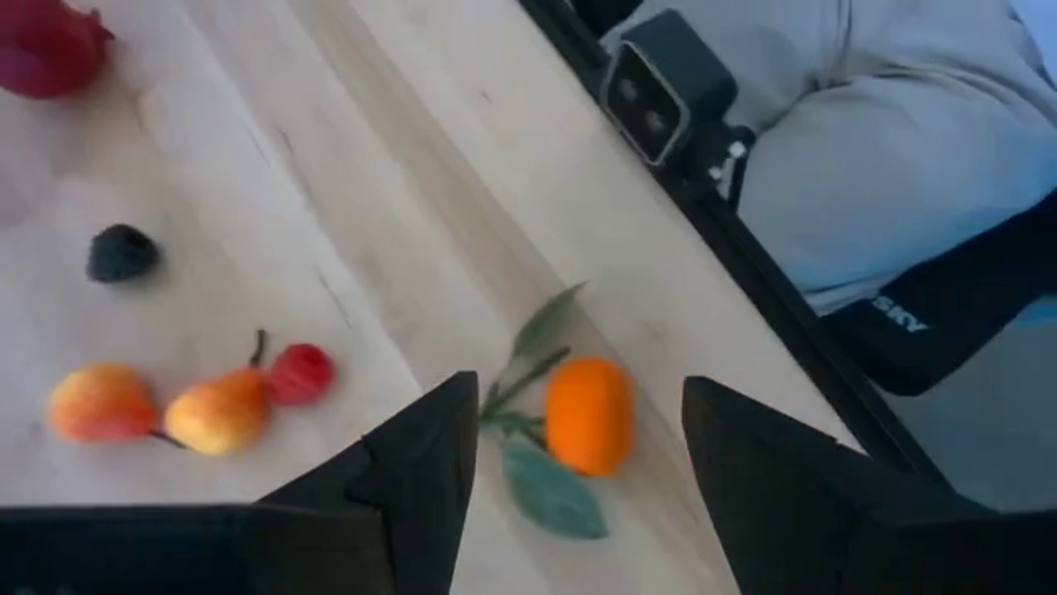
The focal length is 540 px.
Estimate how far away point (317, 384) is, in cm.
21.1
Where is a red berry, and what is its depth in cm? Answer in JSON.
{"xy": [303, 371], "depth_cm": 20.9}
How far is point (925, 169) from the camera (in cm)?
42.9
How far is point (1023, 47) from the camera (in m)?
0.401
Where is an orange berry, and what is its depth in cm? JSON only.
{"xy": [588, 405], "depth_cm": 19.1}
